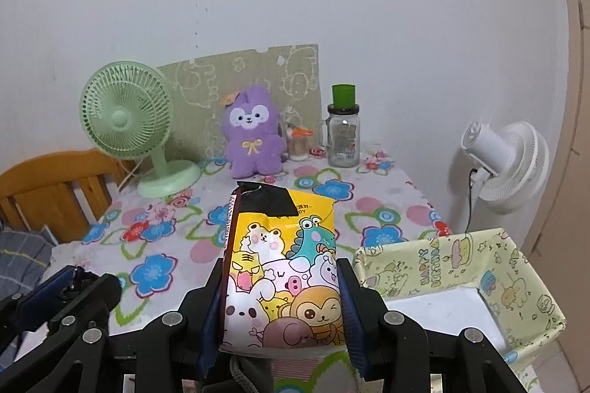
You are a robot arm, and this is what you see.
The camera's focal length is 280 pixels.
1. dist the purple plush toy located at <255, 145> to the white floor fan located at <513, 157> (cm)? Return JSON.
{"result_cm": 69.5}
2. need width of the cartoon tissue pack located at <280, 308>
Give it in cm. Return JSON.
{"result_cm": 4.3}
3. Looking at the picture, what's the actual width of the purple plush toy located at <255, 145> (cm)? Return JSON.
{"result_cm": 12.8}
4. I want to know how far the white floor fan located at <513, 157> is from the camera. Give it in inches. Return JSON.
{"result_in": 21.7}
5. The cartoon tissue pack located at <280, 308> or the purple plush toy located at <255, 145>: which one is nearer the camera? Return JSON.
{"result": "cartoon tissue pack"}
